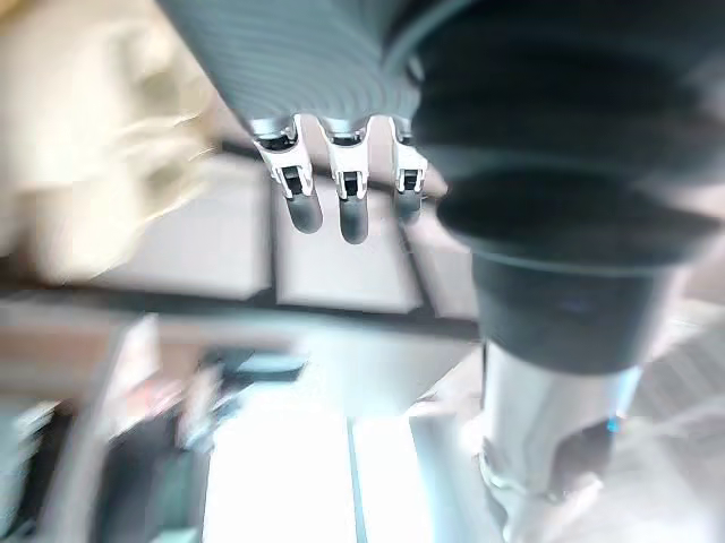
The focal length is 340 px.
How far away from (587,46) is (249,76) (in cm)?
6.3

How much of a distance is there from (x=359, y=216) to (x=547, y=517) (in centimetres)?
15.4

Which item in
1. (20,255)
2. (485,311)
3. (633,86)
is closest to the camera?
(633,86)

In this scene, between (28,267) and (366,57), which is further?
(28,267)

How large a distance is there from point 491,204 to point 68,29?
0.730ft

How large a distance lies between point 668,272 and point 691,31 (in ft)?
0.10

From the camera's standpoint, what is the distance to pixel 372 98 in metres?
0.08

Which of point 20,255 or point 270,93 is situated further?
point 20,255

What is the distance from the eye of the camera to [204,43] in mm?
64

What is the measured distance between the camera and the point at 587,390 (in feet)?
0.21

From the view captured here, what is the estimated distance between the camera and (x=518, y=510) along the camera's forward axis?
10.0 centimetres

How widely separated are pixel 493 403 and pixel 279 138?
0.10 m

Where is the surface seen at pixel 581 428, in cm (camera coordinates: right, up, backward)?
(4.5, -3.1, -7.3)

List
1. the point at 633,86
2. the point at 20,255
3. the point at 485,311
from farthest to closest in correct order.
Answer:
the point at 20,255
the point at 485,311
the point at 633,86

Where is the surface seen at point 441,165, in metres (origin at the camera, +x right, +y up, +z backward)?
(0.012, 0.020, -0.058)

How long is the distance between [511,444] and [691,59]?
0.263ft

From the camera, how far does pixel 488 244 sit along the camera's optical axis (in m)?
0.06

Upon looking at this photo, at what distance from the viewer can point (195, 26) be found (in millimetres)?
60

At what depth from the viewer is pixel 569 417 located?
7.1 cm

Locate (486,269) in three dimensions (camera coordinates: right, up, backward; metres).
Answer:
(0.021, 0.002, -0.061)

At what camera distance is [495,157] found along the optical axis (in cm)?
5.1

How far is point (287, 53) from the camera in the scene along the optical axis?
0.06 metres

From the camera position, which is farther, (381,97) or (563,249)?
(381,97)
